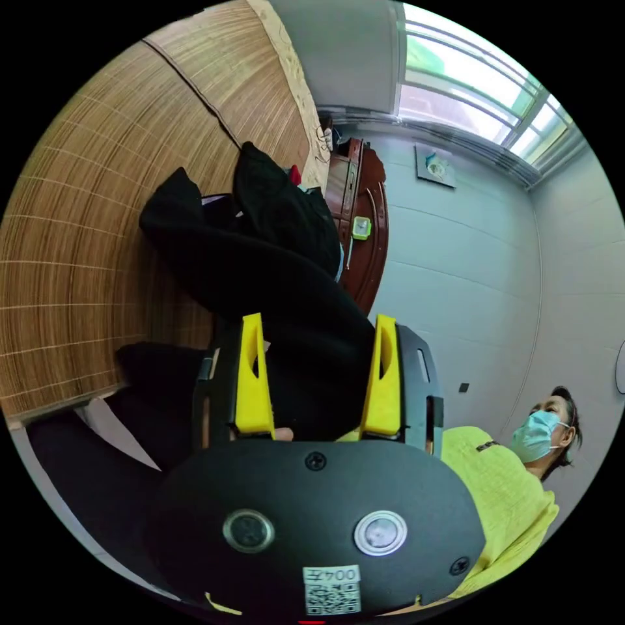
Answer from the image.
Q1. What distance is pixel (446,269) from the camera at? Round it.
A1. About 137 cm

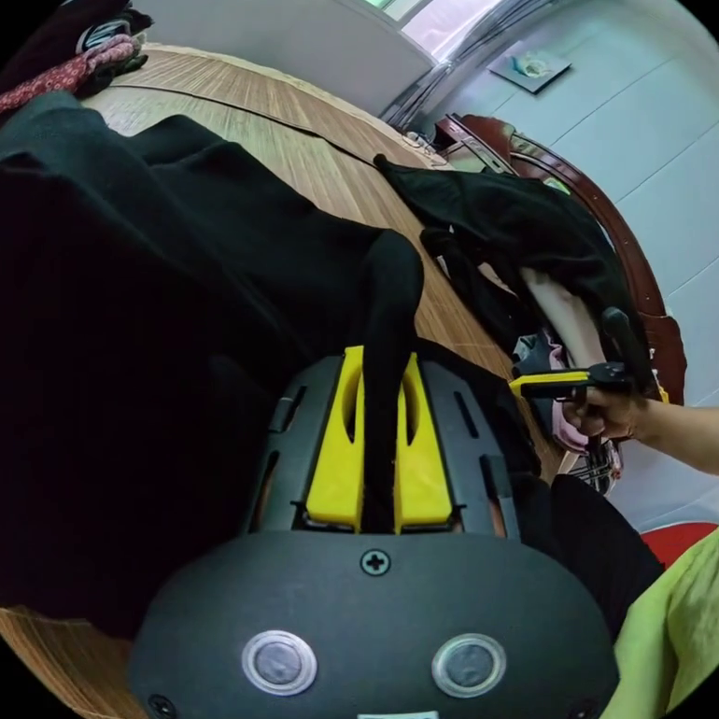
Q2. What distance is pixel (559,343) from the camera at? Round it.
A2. About 46 cm

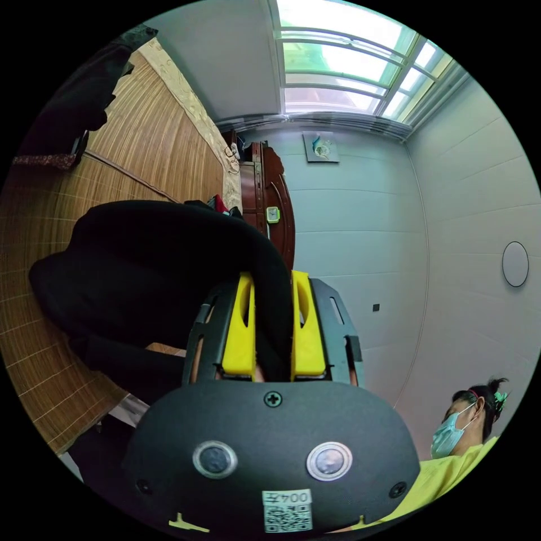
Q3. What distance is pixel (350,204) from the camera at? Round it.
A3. About 177 cm

